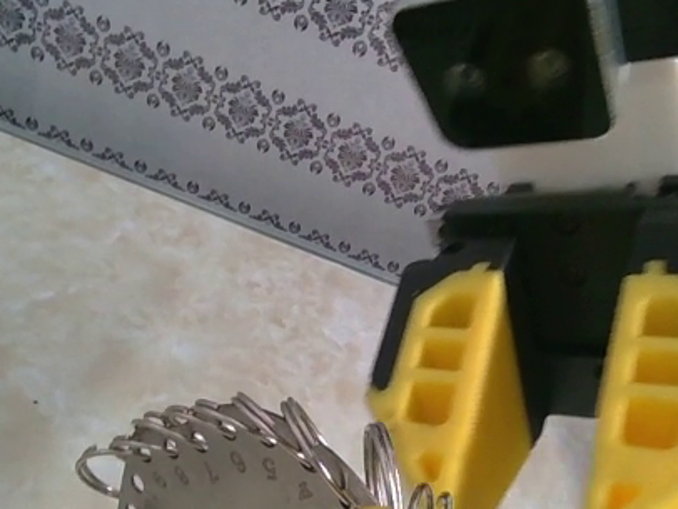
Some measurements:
Which is the more faraway one, the point at (425,89) or the point at (124,95)?
The point at (124,95).

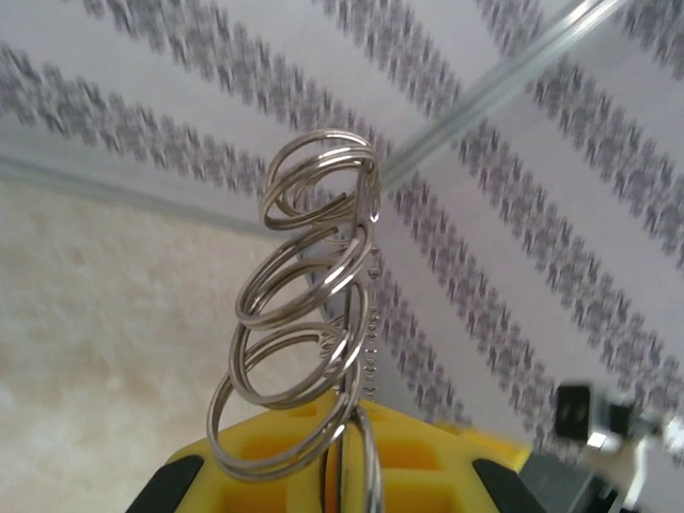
Which is the more faraway one, the point at (404,260) or the point at (160,249)?
The point at (404,260).

